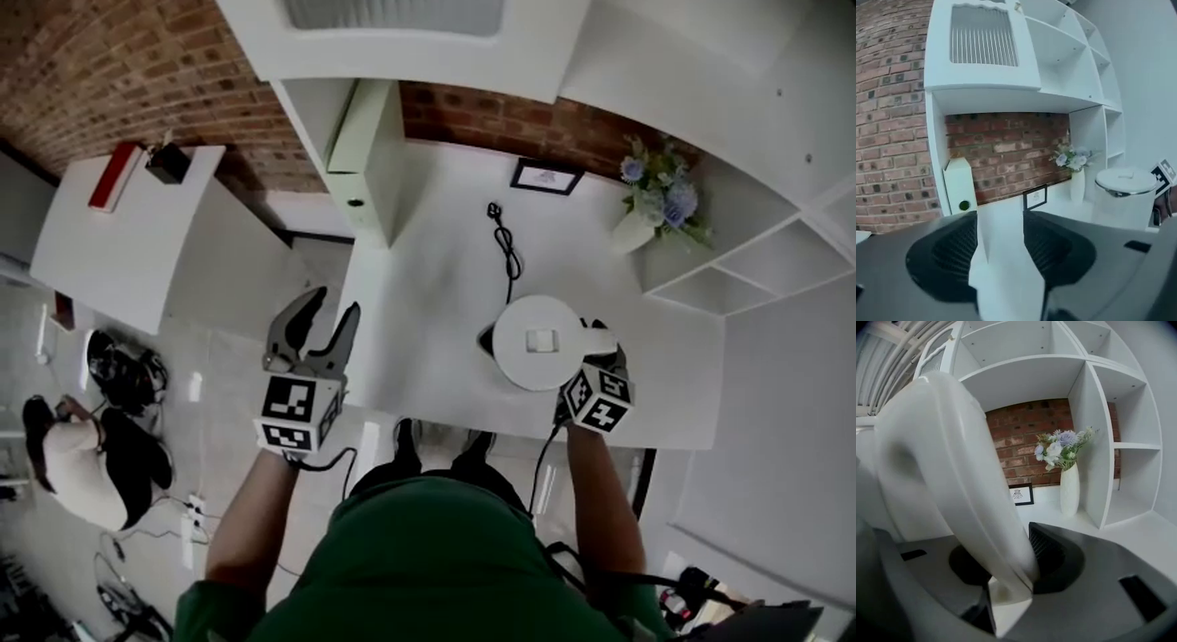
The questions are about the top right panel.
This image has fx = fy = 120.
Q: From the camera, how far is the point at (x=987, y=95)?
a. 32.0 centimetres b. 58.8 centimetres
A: a. 32.0 centimetres
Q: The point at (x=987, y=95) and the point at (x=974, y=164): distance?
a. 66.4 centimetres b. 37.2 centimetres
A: b. 37.2 centimetres
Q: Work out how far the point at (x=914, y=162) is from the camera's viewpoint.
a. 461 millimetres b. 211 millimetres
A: a. 461 millimetres
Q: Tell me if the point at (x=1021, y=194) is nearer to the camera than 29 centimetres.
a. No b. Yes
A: a. No
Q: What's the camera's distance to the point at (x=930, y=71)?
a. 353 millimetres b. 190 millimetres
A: b. 190 millimetres
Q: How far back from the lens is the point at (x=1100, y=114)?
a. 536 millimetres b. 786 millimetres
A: a. 536 millimetres
